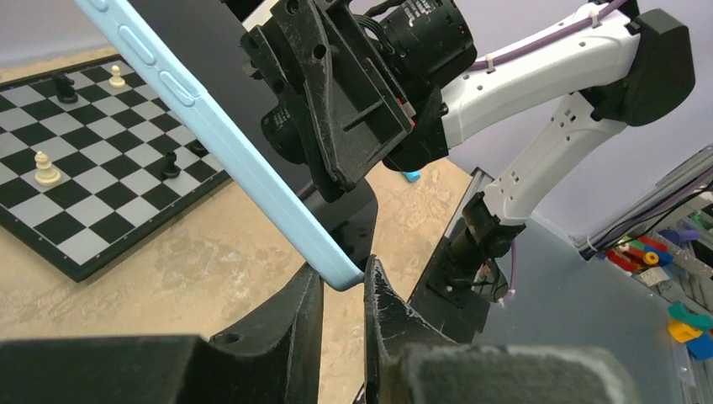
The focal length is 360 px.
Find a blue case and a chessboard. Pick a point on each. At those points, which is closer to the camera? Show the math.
Blue case: at (258, 176), depth ≈ 11.0 cm
Chessboard: at (105, 136), depth ≈ 50.9 cm
Comparison: 11.0 < 50.9
Answer: blue case
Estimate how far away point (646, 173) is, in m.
0.695
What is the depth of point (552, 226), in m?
0.824
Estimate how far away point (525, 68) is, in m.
0.325
